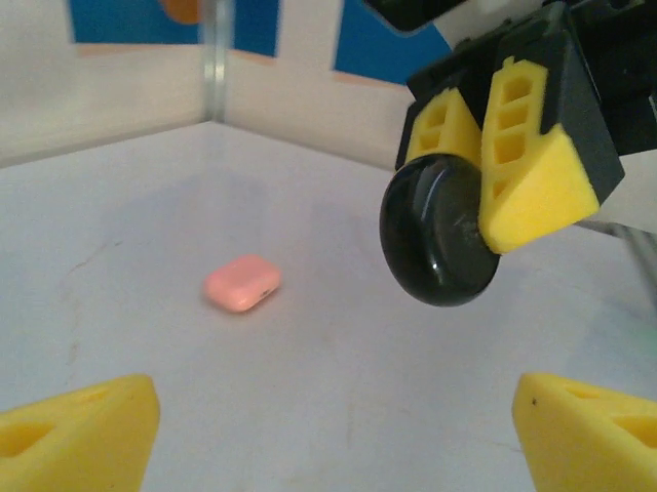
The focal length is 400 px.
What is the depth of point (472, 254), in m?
0.122
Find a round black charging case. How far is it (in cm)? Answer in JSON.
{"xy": [439, 244], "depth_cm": 11.4}
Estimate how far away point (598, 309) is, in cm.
38.8
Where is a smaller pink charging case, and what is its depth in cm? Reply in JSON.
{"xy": [242, 283], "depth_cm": 30.8}
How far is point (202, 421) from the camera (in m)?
0.225
